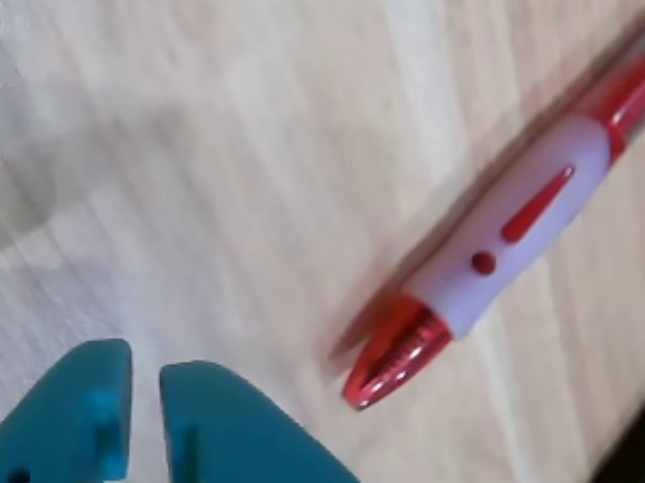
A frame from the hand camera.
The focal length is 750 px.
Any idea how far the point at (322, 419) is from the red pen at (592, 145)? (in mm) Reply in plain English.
Estimated: 96 mm.
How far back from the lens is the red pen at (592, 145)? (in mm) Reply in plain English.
I'd estimate 205 mm.
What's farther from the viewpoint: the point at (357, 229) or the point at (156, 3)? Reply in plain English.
The point at (357, 229) is the farther one.
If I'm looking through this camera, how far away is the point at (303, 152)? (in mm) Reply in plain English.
Roughly 169 mm.
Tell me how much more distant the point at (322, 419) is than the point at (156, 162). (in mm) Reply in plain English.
Close to 59 mm.
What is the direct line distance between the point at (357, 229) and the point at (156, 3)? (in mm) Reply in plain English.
77 mm or so.
